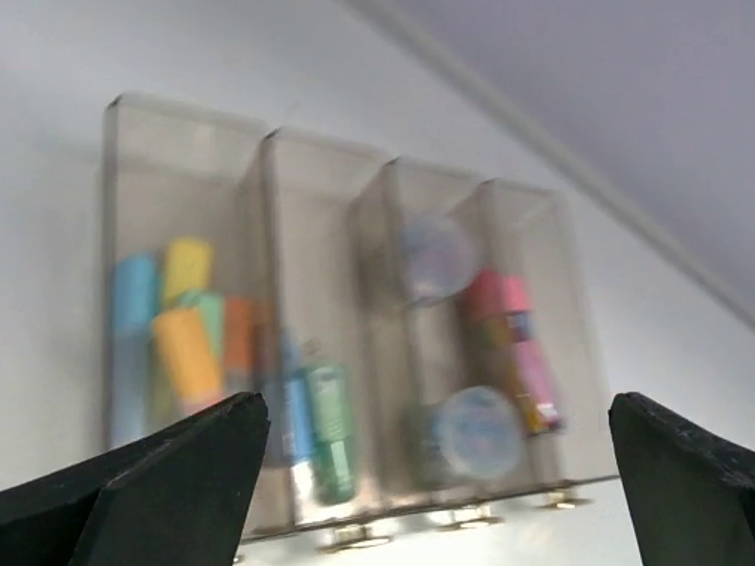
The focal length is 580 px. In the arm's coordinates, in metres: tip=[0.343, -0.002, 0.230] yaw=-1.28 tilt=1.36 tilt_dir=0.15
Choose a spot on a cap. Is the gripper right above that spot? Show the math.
Cap: pixel (185, 355)
Going straight down, the gripper lands at: (228, 511)
Error right in the picture ≈ -0.043 m
Error up in the picture ≈ 0.063 m
Picture right, in the arm's axes = (cos(yaw), sin(yaw)) = (cos(-1.28), sin(-1.28)) = (0.287, -0.958)
Picture up, in the arm's axes = (-sin(yaw), cos(yaw)) = (0.958, 0.287)
Move = error right × picture right + error up × picture up = -0.043 × (0.287, -0.958) + 0.063 × (0.958, 0.287) = (0.048, 0.059) m
New position = tip + move = (0.343, -0.002) + (0.048, 0.059) = (0.391, 0.057) m
Length of the move = √(0.048² + 0.059²) = 0.076 m
Lined up (within 0.02 m)? 0.076 ≥ 0.02, so no
